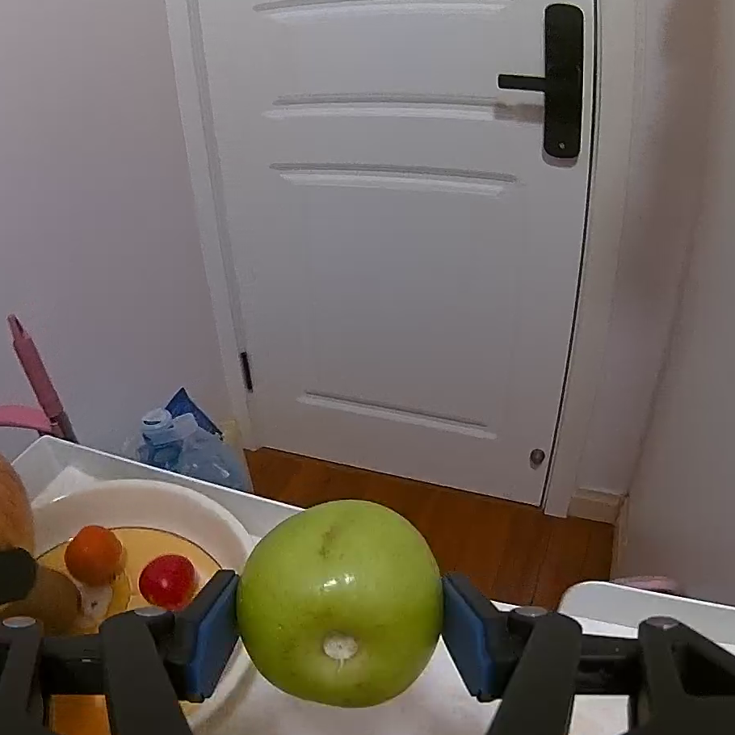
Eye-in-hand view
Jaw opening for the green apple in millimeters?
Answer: 43
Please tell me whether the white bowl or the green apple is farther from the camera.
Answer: white bowl
